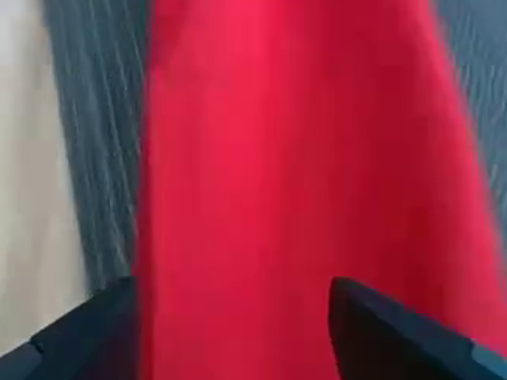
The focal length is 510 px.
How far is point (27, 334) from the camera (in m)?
0.170
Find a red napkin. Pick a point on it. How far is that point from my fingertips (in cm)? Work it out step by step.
Where the fingertips would meet: pixel (254, 308), depth ≈ 10.9 cm
Red napkin: pixel (313, 179), depth ≈ 18.8 cm
Forward = object depth − fingertip depth = 18.8 − 10.9 = 7.9 cm
Right of the fingertips ≈ 3.0 cm
Down from the fingertips ≈ -3.5 cm
Distance = √(forward² + right² + down²) = √(7.9² + 3.0² + (-3.5)²) = 9.1 cm
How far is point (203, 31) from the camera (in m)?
0.210
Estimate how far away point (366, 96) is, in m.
0.197
